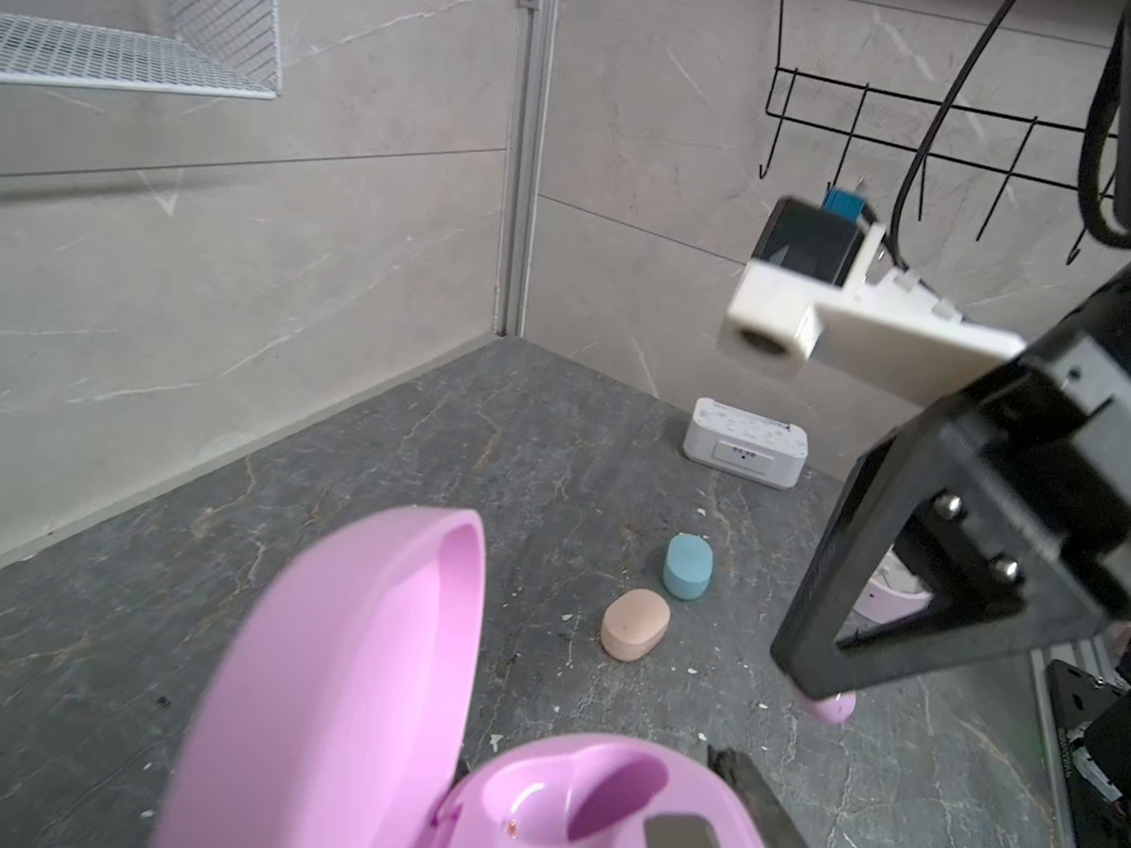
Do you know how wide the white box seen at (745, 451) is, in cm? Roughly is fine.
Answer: 8 cm
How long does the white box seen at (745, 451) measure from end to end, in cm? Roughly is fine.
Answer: 14 cm
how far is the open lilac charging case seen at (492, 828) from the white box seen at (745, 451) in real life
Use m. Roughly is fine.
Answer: 0.61 m
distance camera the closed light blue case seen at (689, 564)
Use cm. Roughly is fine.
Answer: 49 cm
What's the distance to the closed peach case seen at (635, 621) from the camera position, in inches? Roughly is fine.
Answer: 17 in
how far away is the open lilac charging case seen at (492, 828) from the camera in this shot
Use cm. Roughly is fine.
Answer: 7 cm
